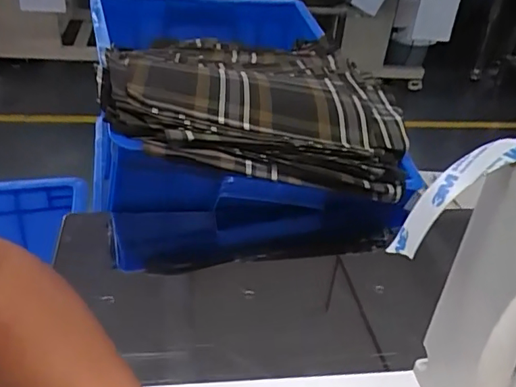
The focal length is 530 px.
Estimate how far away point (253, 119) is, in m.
0.593
